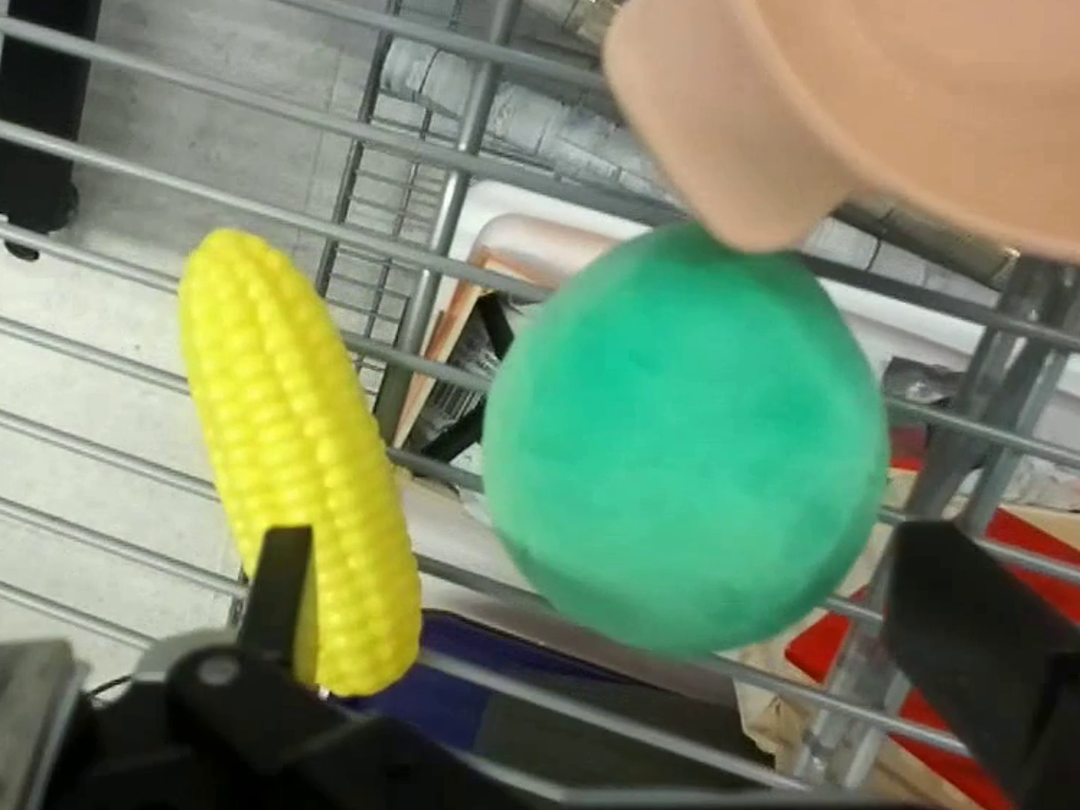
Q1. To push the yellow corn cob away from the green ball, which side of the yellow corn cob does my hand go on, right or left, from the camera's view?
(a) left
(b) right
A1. (b)

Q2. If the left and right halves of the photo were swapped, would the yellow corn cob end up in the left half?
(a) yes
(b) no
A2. (b)

